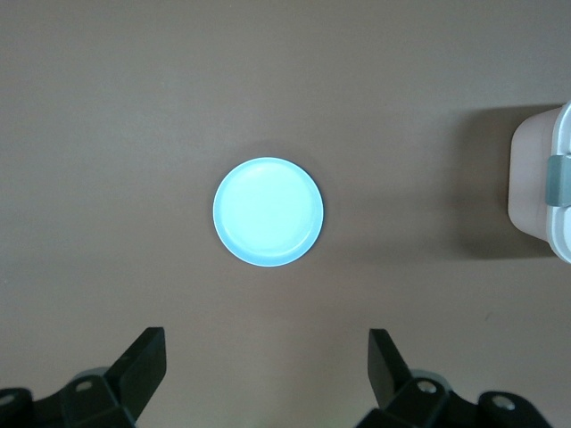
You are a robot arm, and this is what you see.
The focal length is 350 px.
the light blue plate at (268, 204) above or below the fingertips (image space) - above
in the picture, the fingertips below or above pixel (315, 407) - above
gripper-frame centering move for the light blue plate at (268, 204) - left by 2 cm; up by 5 cm
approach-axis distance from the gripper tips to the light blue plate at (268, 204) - 44 cm
